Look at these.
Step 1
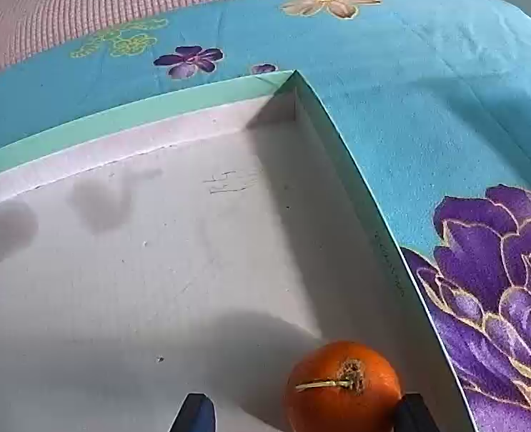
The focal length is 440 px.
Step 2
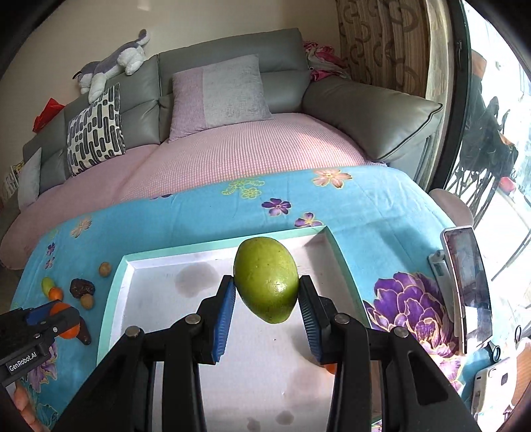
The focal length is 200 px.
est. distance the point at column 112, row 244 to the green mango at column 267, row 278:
35.3 cm.
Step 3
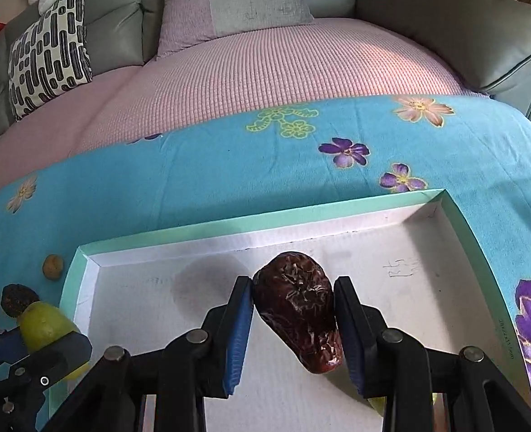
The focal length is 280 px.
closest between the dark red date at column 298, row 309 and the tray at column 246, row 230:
The dark red date.
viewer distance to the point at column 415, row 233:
17.9 cm.
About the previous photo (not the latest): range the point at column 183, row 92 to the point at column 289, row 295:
85.5 cm.
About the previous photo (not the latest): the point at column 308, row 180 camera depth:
37.3 cm.
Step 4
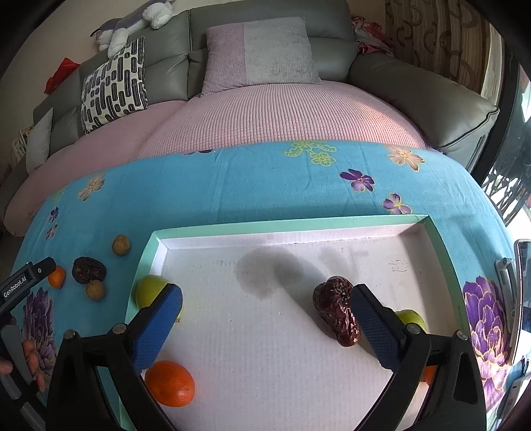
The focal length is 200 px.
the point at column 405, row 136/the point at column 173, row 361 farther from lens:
The point at column 405, row 136.
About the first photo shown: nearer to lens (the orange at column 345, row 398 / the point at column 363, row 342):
The orange at column 345, row 398.
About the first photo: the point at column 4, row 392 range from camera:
14.6 cm.
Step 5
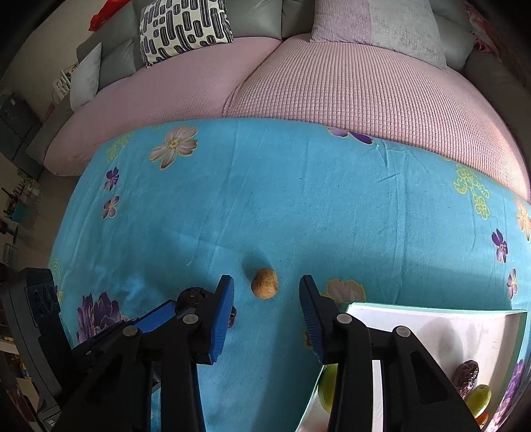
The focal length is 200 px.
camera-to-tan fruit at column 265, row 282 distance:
15.9 cm.
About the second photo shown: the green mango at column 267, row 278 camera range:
10.3 cm.
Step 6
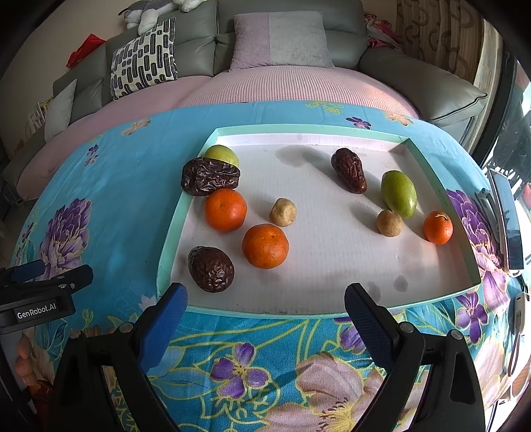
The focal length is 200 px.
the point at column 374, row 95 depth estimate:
40.4 cm.
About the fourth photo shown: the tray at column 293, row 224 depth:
17.5 cm.
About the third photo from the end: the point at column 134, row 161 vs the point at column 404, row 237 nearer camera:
The point at column 404, row 237.
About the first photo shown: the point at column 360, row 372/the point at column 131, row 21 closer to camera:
The point at column 360, row 372.
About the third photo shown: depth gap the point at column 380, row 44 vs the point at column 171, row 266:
20.5 cm.
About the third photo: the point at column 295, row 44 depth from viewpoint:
44.1 cm.
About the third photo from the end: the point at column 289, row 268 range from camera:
17.6 cm.
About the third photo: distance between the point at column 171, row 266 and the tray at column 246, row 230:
6.6 cm.
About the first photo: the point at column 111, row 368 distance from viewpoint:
15.0 cm.
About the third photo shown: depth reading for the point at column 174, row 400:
5.3 cm.
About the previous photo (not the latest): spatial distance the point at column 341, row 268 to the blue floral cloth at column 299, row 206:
7.1 cm.
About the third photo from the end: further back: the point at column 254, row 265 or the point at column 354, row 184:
The point at column 354, row 184.
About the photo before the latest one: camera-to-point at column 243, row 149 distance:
23.2 cm.
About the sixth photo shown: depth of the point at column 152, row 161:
27.5 cm.
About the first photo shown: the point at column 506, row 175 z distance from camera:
19.2 cm.
